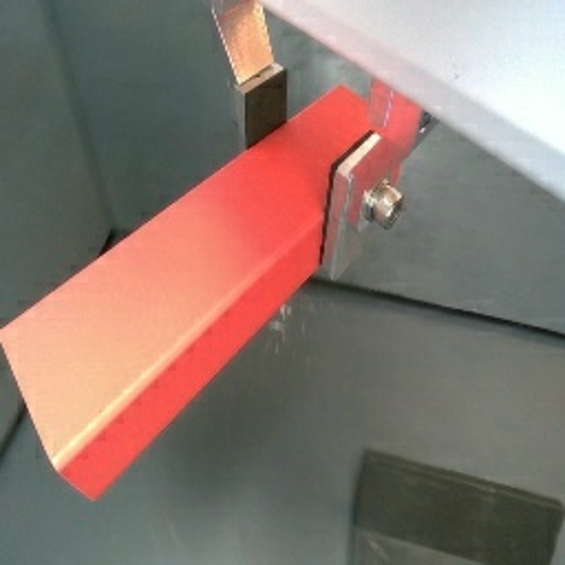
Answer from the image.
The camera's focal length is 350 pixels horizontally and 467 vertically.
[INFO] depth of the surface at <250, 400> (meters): 0.268
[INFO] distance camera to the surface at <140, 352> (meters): 0.105
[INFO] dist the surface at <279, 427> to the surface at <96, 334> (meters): 0.176
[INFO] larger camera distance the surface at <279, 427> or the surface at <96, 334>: surface at <279, 427>
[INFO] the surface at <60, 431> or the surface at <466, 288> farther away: surface at <466, 288>
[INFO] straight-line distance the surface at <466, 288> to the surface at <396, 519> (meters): 0.164
